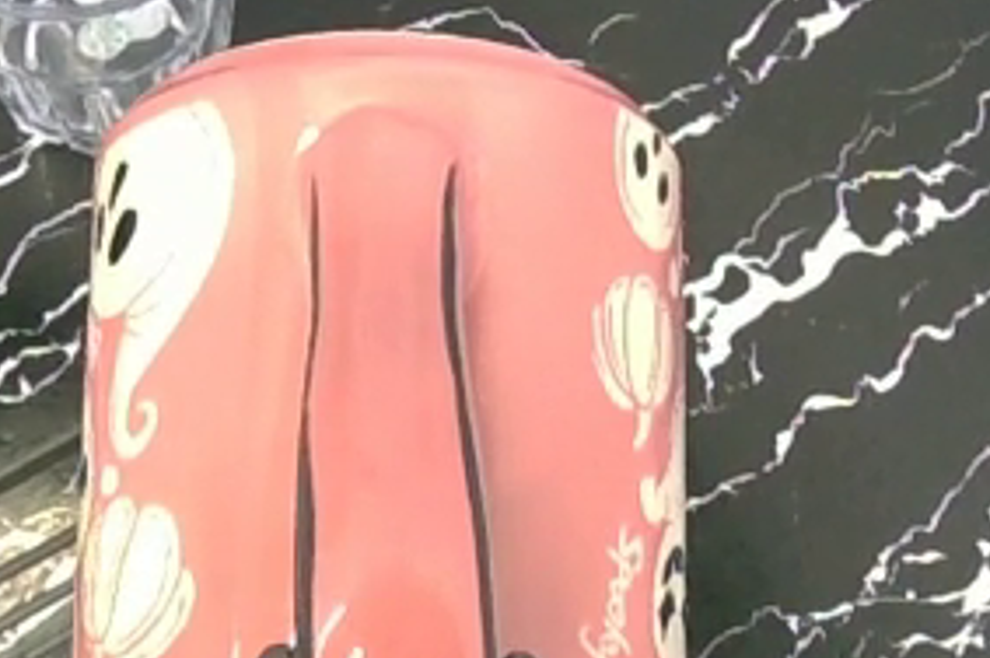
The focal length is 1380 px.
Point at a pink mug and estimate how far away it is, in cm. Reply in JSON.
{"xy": [383, 390], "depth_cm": 13.6}
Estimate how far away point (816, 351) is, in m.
0.39
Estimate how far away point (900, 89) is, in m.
0.40
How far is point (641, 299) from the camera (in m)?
0.17
